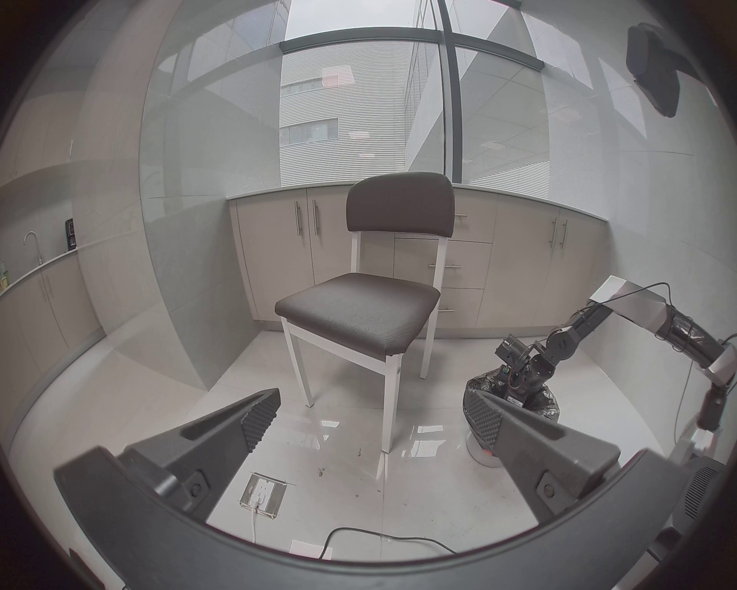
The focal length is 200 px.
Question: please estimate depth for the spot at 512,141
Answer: Roughly 92.1 cm.

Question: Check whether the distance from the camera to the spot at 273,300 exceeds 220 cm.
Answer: No.

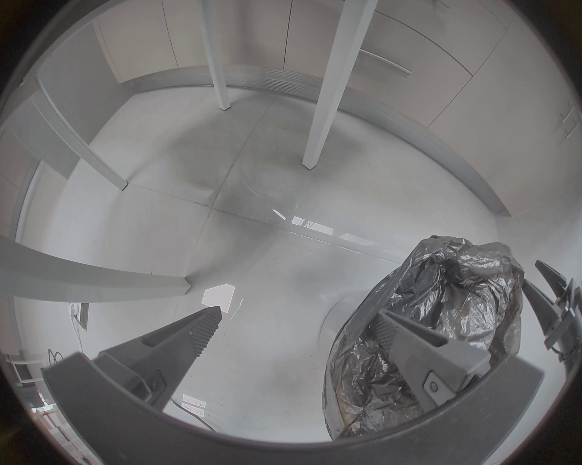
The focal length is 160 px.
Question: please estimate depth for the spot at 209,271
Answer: Roughly 26.4 cm.

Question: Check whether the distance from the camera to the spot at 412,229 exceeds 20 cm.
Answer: Yes.

